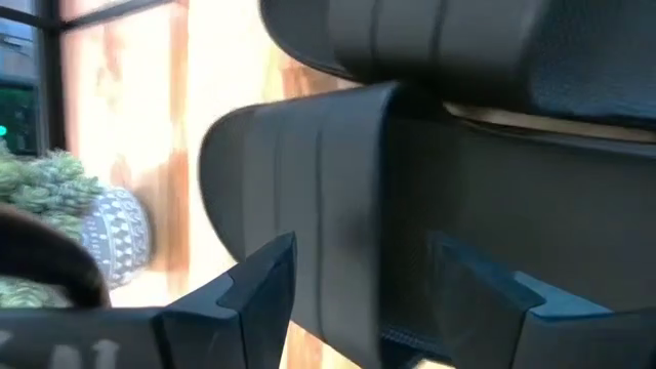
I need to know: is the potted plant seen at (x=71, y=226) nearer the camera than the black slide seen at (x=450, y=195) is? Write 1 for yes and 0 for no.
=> 0
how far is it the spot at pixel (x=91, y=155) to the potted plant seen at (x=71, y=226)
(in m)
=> Looks like 0.157 metres.
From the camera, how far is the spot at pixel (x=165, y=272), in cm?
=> 29.1 centimetres from the camera.
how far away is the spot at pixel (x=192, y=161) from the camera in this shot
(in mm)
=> Estimated at 257 millimetres.
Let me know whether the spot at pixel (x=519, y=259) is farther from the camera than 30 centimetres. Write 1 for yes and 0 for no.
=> 0
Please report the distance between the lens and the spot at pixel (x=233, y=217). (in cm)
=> I'd estimate 18.9 centimetres.
